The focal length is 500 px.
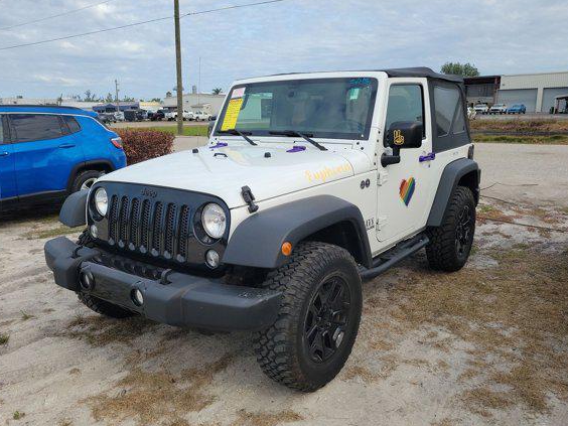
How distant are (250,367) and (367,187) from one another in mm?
1484

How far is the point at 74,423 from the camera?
2706 millimetres

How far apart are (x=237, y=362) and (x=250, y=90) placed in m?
2.31

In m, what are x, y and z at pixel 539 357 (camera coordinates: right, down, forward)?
(1.73, 0.98, 3.43)

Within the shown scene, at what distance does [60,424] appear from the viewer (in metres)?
2.70

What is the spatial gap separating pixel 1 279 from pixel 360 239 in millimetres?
3717

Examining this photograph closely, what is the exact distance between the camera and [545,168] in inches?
507

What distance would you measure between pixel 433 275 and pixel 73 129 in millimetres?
5641

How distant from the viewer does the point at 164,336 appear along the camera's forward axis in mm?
3720

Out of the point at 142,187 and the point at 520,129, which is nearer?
the point at 142,187

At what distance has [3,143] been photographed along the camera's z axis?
6708 millimetres

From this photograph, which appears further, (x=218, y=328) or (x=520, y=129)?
(x=520, y=129)

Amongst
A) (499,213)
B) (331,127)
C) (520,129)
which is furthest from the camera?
(520,129)

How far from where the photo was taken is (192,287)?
2612 mm

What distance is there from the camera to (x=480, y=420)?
8.98ft

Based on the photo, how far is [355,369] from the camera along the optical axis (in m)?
3.28

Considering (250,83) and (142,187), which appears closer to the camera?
(142,187)

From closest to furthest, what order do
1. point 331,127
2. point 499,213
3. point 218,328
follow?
point 218,328 < point 331,127 < point 499,213

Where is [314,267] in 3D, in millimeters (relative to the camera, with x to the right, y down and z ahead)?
(170, 301, 2781)

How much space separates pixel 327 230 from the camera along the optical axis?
3328 mm

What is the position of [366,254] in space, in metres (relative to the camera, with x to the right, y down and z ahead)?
(0.55, 0.28, 3.40)

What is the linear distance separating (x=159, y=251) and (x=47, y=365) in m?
1.23

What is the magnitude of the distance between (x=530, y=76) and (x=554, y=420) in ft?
243
